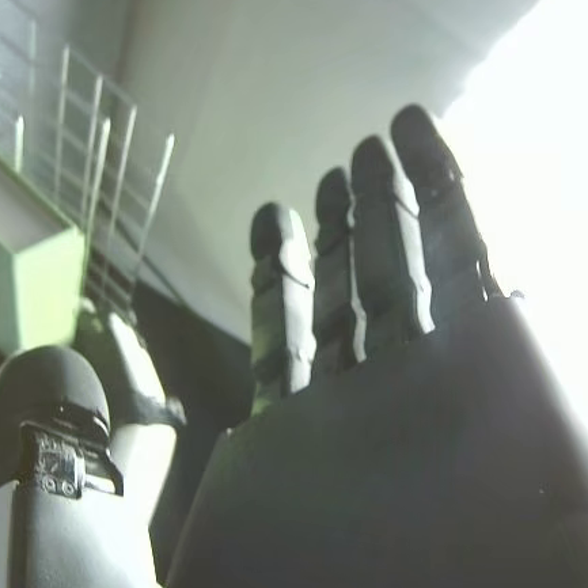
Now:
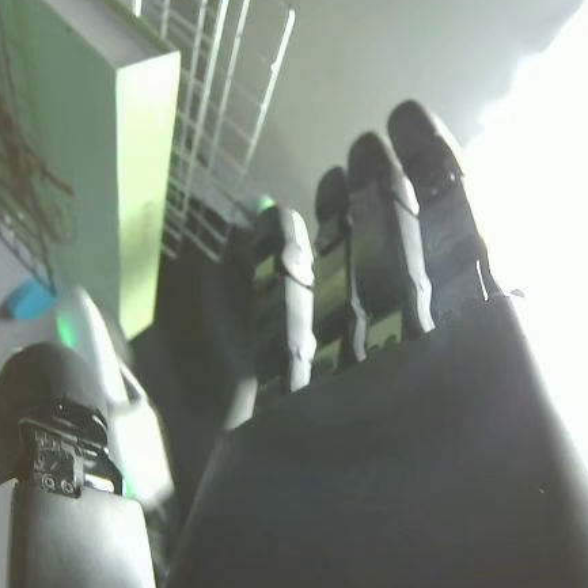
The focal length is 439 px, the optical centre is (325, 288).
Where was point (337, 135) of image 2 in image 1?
[238, 207]
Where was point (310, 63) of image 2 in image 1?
[209, 143]
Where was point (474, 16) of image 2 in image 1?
[349, 117]
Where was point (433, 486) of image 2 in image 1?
on the gripper
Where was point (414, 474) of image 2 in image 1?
on the gripper
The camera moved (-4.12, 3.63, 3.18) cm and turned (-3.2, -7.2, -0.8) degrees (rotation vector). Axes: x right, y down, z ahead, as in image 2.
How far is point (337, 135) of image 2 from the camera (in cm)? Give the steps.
In image 1: (238, 207)
Lens distortion: small
Without the rotation = (238, 207) rotated by (3.2, 7.2, 0.8) degrees = (295, 182)
Parallax in y = 182 - 135 = 47 px
Pixels from centre = 182 - 288 = -106 px
Depth = (focal length · move down - pixels from centre · move ahead) / parallax = (439 · 3.63 - (-106) · 3.18) / 47 = (1593.57 - (-337.08)) / 47 = 1930.65 / 47 = 41.1 cm
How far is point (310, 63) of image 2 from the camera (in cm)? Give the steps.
In image 1: (209, 143)
Lens distortion: small
Without the rotation = (209, 143) rotated by (3.2, 7.2, 0.8) degrees = (267, 118)
Parallax in y = 118 - 63 = 55 px
Pixels from centre = 118 - 288 = -170 px
Depth = (focal length · move down - pixels from centre · move ahead) / parallax = (439 · 3.63 - (-170) · 3.18) / 55 = (1593.57 - (-540.6)) / 55 = 2134.17 / 55 = 38.8 cm
